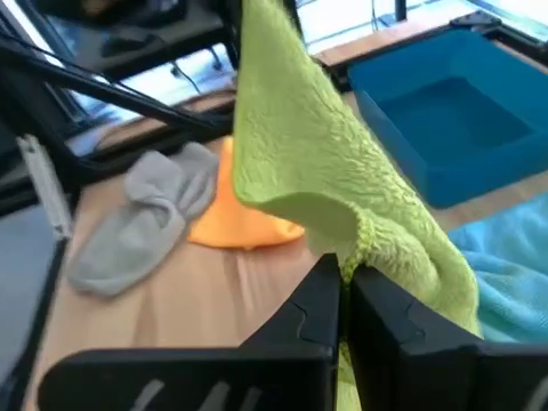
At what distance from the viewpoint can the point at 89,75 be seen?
517mm

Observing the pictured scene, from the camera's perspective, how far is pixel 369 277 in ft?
0.280

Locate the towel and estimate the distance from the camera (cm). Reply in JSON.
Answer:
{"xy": [361, 254], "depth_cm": 9.5}

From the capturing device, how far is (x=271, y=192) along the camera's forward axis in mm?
132

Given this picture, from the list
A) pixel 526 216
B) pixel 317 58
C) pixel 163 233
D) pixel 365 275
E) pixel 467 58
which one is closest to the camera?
pixel 365 275

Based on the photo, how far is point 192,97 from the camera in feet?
2.351

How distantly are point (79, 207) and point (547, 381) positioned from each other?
0.624 m

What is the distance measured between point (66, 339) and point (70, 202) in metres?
0.251

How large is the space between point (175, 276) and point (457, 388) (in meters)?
0.411

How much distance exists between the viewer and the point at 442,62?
527mm

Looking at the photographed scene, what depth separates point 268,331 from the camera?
0.063m

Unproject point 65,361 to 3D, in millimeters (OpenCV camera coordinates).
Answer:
(-20, 15, 37)

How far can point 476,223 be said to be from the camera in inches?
12.75

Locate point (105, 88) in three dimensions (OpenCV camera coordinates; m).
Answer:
(-0.225, -0.158, 0.521)

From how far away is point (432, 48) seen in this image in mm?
517

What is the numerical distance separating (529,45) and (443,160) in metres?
0.271

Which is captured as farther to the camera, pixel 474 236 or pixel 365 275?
pixel 474 236

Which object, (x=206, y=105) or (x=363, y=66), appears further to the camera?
(x=206, y=105)
